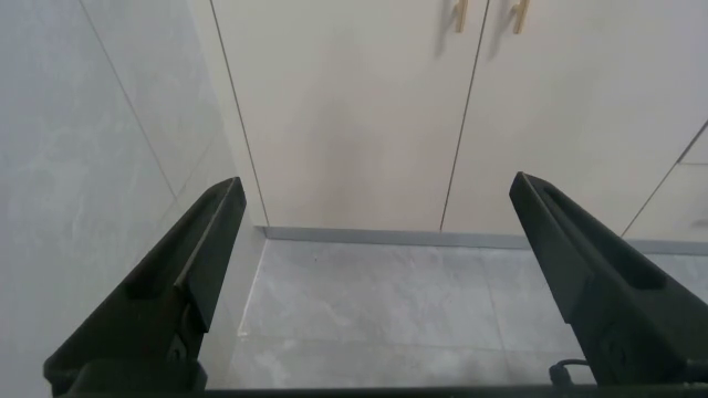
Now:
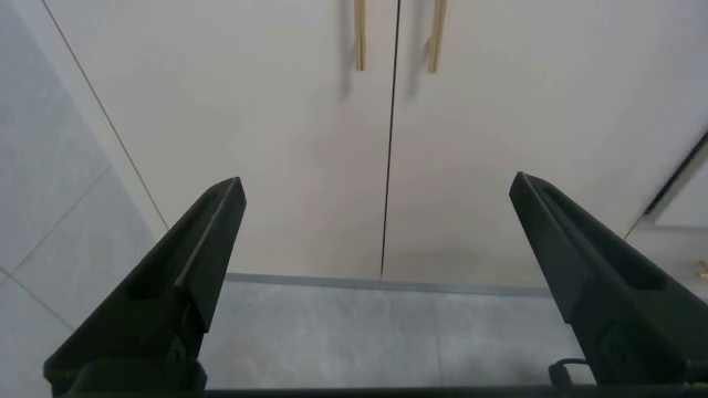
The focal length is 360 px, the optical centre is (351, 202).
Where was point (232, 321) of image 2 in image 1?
[304, 272]
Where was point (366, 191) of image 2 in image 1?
[441, 144]
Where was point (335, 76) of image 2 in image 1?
[433, 39]
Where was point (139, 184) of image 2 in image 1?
[245, 138]
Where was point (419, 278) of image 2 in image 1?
[474, 229]
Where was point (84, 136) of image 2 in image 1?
[210, 93]
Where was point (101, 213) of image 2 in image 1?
[217, 162]
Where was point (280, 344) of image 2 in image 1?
[349, 290]
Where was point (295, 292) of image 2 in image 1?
[356, 248]
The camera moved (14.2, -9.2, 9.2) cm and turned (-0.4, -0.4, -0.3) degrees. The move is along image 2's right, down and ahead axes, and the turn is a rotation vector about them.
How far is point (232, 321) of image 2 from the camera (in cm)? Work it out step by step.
Same point in image 1: (304, 272)
Lens distortion: small
Without the rotation = (304, 272) rotated by (0.4, 0.4, 0.3) degrees = (306, 269)
Parallax in x = 306 - 232 = 74 px
Pixels from centre = 306 - 351 = -45 px
Depth = (focal length · move right - pixels from centre · move ahead) / parallax = (360 · 14.2 - (-45) · 9.2) / 74 = (5112 - (-414)) / 74 = 5526 / 74 = 74.7 cm
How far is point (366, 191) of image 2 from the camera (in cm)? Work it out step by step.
Same point in image 1: (441, 144)
Lens distortion: small
Without the rotation = (441, 144) rotated by (0.4, 0.4, 0.3) degrees = (444, 142)
Parallax in x = 444 - 366 = 78 px
Pixels from centre = 444 - 351 = 93 px
Depth = (focal length · move right - pixels from centre · move ahead) / parallax = (360 · 14.2 - 93 · 9.2) / 78 = (5112 - 855.6) / 78 = 4256.4 / 78 = 54.6 cm
